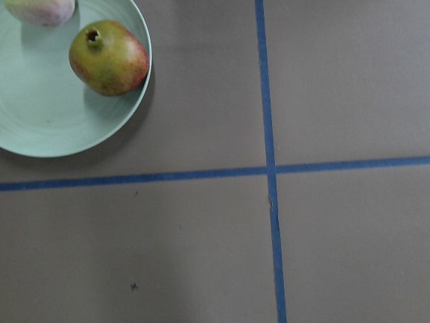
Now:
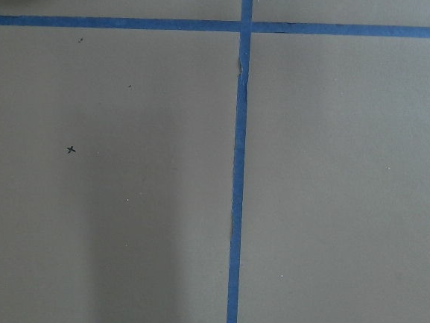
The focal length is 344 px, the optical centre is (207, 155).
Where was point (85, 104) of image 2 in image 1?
[143, 246]
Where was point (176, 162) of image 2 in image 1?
[226, 288]
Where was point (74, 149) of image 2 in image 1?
[137, 286]
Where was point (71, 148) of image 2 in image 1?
[134, 285]
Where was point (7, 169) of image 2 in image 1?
[78, 311]
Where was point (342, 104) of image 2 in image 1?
[356, 224]
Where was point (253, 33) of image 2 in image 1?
[277, 175]
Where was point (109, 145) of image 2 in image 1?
[167, 279]
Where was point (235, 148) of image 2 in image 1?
[274, 270]
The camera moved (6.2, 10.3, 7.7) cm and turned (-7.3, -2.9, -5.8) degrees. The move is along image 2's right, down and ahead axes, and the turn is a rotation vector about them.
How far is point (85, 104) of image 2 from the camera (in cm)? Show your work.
Same point in image 1: (143, 246)
Lens distortion: small
Without the rotation = (143, 246) rotated by (7.3, 2.9, 5.8) degrees = (156, 194)
Parallax in y = 194 − 104 = 90 px
Pixels from centre = 194 − 155 = 39 px
Depth = (focal length × move down − pixels from centre × move ahead) ÷ parallax = (344 × 10.3 − 39 × 7.7) ÷ 90 = (3543.2 − 300.3) ÷ 90 = 3242.9 ÷ 90 = 36.0 cm
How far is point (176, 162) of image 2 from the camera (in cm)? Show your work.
Same point in image 1: (226, 288)
Lens distortion: small
Without the rotation = (226, 288) rotated by (7.3, 2.9, 5.8) degrees = (232, 242)
Parallax in y = 242 − 162 = 80 px
Pixels from centre = 242 − 155 = 87 px
Depth = (focal length × move down − pixels from centre × move ahead) ÷ parallax = (344 × 10.3 − 87 × 7.7) ÷ 80 = (3543.2 − 669.9) ÷ 80 = 2873.3 ÷ 80 = 35.9 cm
